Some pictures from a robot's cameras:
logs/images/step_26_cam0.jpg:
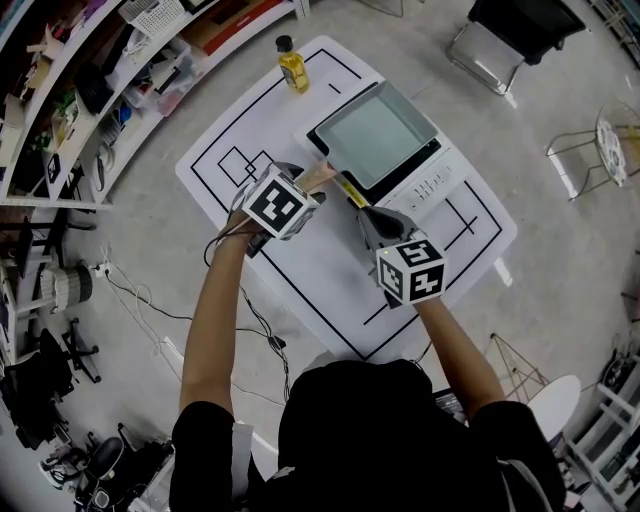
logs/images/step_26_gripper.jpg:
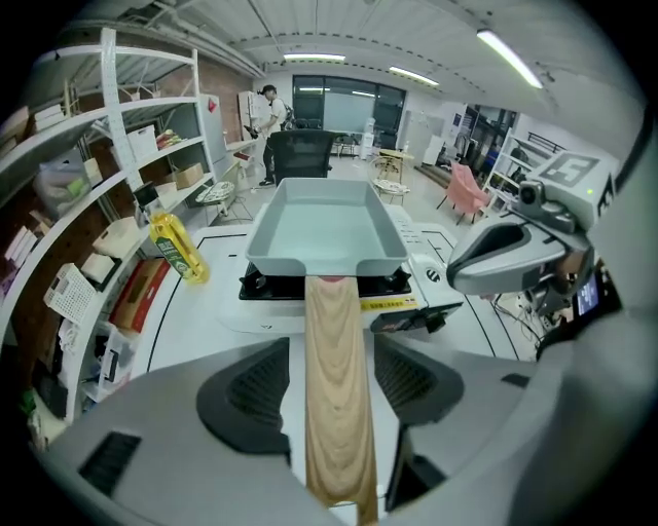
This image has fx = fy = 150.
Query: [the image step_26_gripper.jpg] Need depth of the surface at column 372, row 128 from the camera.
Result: 152.6 in.
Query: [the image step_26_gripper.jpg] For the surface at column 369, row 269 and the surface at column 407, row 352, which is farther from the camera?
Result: The surface at column 369, row 269 is further away.
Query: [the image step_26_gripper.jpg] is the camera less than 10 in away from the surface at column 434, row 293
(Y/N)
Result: Y
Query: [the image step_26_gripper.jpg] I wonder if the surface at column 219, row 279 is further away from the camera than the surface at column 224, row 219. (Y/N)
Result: N
